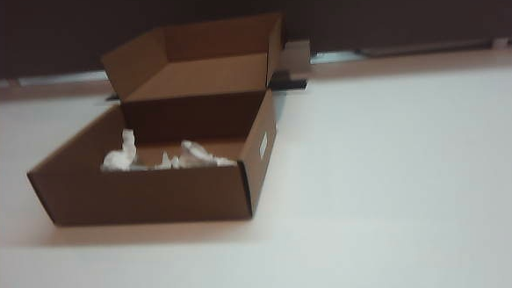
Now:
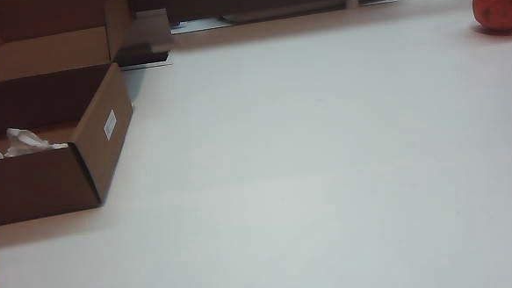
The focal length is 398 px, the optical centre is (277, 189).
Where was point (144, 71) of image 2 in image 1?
[285, 97]
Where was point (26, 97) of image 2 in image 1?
[189, 113]
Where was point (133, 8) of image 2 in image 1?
[284, 38]
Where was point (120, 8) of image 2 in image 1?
[277, 39]
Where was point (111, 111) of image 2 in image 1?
[265, 134]
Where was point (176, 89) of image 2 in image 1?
[315, 116]
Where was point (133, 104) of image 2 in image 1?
[276, 126]
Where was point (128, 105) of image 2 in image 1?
[274, 128]
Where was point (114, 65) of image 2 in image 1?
[268, 91]
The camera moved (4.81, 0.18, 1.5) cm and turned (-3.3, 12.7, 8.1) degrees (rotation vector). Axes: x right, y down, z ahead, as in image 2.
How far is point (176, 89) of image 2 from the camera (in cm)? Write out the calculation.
Same point in image 1: (315, 116)
Lens distortion: small
With the camera's turn undone = (315, 116) rotated by (3.3, -12.7, -8.1) degrees = (214, 93)
Parallax in x = 214 - 176 = 38 px
Pixels from centre = 214 - 277 = -63 px
Depth = (focal length * move right - pixels from centre * move ahead) / parallax = (398 * 4.81 - (-63) * 1.5) / 38 = (1914.38 - (-94.5)) / 38 = 2008.88 / 38 = 52.9 cm
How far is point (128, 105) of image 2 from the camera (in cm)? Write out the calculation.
Same point in image 1: (274, 128)
Lens distortion: small
With the camera's turn undone = (274, 128) rotated by (3.3, -12.7, -8.1) degrees = (173, 110)
Parallax in x = 173 - 128 = 45 px
Pixels from centre = 173 - 277 = -104 px
Depth = (focal length * move right - pixels from centre * move ahead) / parallax = (398 * 4.81 - (-104) * 1.5) / 45 = (1914.38 - (-156)) / 45 = 2070.38 / 45 = 46.0 cm
